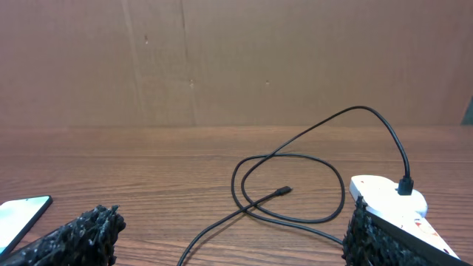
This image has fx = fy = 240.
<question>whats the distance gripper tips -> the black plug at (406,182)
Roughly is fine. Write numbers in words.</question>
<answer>Two hundred seventy-six millimetres</answer>
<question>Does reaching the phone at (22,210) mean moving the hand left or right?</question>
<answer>Left</answer>
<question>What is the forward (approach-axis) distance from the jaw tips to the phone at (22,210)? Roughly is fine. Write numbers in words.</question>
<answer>Two hundred ten millimetres</answer>
